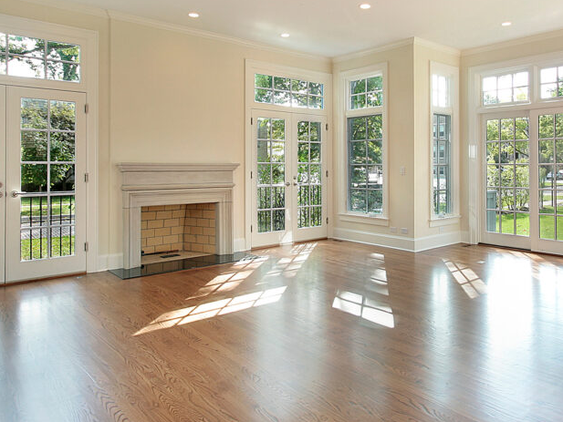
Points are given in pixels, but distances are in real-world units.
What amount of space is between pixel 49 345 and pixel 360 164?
512cm

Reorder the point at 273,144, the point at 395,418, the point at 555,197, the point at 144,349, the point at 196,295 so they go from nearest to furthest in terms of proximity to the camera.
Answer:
the point at 395,418 < the point at 144,349 < the point at 196,295 < the point at 555,197 < the point at 273,144

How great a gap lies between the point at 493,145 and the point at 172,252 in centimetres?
497

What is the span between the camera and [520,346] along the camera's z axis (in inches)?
117

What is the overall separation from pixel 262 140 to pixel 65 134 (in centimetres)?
262

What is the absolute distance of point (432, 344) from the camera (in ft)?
10.1

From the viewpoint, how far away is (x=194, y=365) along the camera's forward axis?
2.98 m

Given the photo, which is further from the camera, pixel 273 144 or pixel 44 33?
pixel 273 144

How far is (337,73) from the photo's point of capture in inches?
298

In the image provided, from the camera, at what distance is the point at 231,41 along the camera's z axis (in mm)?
6480

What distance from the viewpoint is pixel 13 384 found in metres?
2.82

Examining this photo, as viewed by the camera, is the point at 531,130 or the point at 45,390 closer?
the point at 45,390

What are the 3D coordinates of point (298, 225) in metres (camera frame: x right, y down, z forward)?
(0.30, 0.22, 7.44)

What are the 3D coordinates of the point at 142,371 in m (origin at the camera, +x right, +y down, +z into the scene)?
(-0.80, 0.94, 2.92)

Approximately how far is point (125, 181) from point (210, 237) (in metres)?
1.47

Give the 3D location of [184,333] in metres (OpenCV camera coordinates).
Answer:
(-0.69, 0.88, 3.56)

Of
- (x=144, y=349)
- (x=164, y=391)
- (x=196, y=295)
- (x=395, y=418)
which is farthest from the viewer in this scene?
(x=196, y=295)

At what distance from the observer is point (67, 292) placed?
15.7ft

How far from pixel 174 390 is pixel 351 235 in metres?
5.13

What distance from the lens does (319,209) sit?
7.68 metres

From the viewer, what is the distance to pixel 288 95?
23.6 ft

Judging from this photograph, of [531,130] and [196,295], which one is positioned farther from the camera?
[531,130]

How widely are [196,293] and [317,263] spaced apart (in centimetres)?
173
